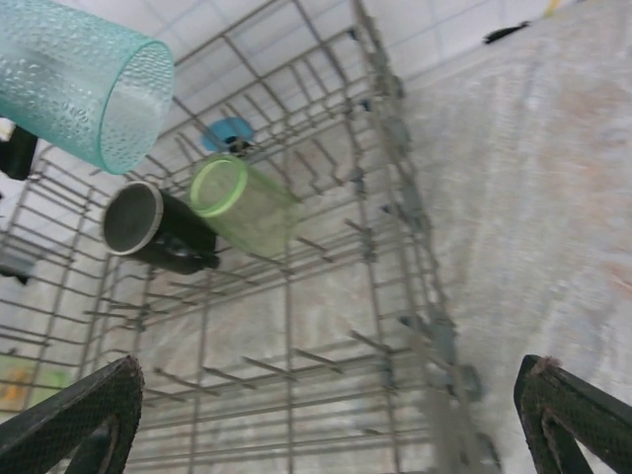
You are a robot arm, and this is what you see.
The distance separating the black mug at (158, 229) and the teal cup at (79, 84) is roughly 21 cm.
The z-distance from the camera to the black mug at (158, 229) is 37 cm.
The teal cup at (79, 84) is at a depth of 18 cm.
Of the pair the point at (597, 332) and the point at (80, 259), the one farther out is the point at (80, 259).
